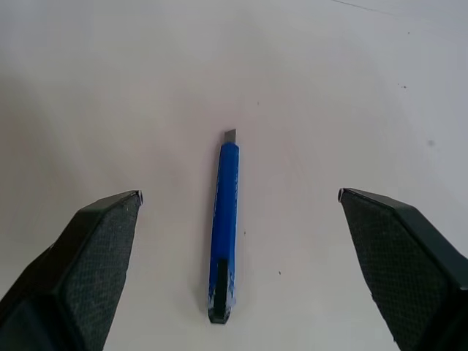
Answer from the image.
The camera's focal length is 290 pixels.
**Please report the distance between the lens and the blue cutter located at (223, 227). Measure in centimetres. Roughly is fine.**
The camera is 18 cm from the blue cutter located at (223, 227).

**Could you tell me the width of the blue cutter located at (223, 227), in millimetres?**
About 16 mm across.

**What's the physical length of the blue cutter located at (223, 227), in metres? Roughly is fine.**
Around 0.13 m, longest side.

